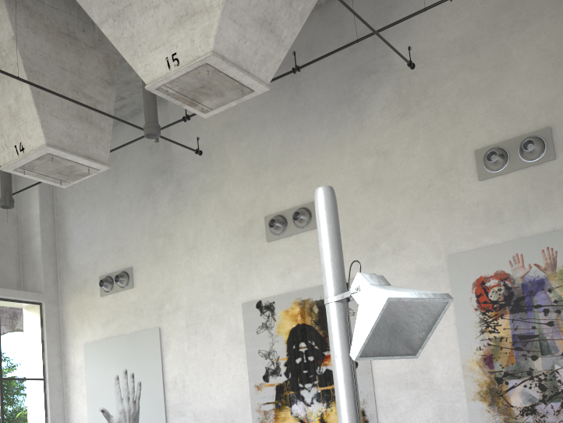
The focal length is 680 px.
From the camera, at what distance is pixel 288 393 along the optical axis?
11131 millimetres

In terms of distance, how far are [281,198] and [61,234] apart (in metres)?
6.50

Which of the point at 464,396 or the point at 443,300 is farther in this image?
the point at 464,396

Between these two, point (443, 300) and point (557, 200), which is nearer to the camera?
point (443, 300)

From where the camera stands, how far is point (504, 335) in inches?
372

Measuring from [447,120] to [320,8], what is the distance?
326cm

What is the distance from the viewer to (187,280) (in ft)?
42.3

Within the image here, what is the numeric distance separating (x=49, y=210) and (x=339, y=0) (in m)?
9.95

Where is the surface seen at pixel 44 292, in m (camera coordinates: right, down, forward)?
(-5.41, 1.80, 15.30)

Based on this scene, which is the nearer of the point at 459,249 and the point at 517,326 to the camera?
the point at 517,326

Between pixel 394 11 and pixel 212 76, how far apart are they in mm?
4102

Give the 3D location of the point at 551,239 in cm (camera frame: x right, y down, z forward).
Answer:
(358, 39, 944)

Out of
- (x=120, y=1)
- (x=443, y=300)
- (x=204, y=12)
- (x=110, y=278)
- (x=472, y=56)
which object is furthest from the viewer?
(x=110, y=278)

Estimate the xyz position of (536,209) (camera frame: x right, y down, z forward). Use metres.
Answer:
(3.43, 0.00, 9.66)

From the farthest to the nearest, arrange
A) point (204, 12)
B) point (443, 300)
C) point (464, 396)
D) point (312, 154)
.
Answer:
point (312, 154) > point (464, 396) > point (204, 12) > point (443, 300)

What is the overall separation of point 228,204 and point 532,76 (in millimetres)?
5369

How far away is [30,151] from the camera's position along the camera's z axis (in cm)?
996

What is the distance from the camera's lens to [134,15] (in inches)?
349

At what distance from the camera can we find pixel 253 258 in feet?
39.9

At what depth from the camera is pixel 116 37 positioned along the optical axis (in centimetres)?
906

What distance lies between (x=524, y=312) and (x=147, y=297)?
7633 millimetres

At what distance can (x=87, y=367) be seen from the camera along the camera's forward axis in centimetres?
1461

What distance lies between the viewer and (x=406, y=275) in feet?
34.4
